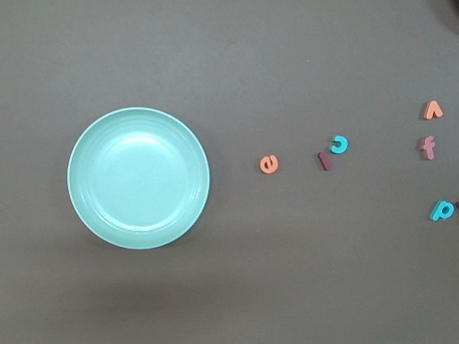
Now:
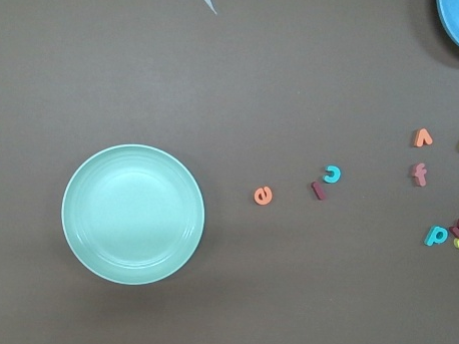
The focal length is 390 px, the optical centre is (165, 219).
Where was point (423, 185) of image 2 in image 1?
[431, 158]
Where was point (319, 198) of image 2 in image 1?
[325, 168]
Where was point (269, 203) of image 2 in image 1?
[274, 172]
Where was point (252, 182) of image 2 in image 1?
[258, 150]
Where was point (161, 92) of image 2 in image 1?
[170, 56]
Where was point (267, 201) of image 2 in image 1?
[272, 170]
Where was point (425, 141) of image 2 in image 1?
[435, 114]
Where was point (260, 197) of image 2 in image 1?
[265, 165]
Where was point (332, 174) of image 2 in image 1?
[339, 144]
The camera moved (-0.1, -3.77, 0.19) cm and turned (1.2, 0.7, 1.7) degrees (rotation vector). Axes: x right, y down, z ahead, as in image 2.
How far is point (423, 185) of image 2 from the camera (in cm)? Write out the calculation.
Match in image 1: (431, 158)
Lens distortion: small
Corrected for the turn = (431, 158) rotated by (-1.2, -0.7, -1.7) degrees = (421, 159)
Parallax in y = 159 - 185 = -26 px
Pixels from centre = 159 - 219 = -60 px
Depth = (focal length * move down - pixels from centre * move ahead) / parallax = (390 * (-3.77) - (-60) * 0.19) / (-26) = (-1470.3 - (-11.4)) / (-26) = -1458.9 / (-26) = 56.1 cm
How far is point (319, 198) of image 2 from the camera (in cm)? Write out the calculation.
Match in image 1: (325, 168)
Lens distortion: small
Corrected for the turn = (325, 168) rotated by (-1.2, -0.7, -1.7) degrees = (318, 172)
Parallax in y = 172 - 198 = -26 px
Pixels from centre = 172 - 219 = -47 px
Depth = (focal length * move down - pixels from centre * move ahead) / parallax = (390 * (-3.77) - (-47) * 0.19) / (-26) = (-1470.3 - (-8.93)) / (-26) = -1461.37 / (-26) = 56.2 cm
